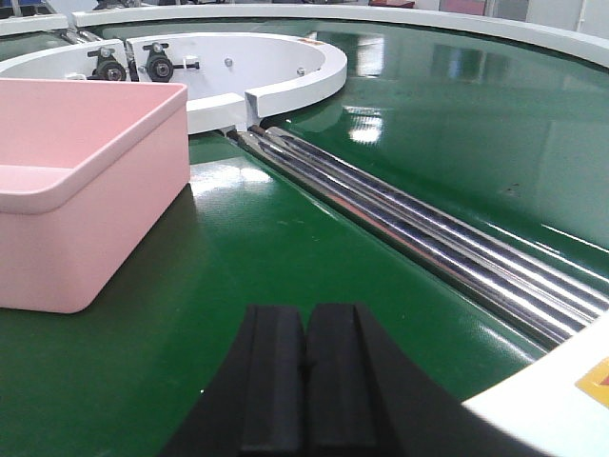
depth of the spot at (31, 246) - 29 cm.
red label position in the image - No red label in view.
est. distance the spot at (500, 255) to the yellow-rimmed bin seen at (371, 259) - Can't see any yellow-rimmed bin.
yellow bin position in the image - Can't see any yellow bin.
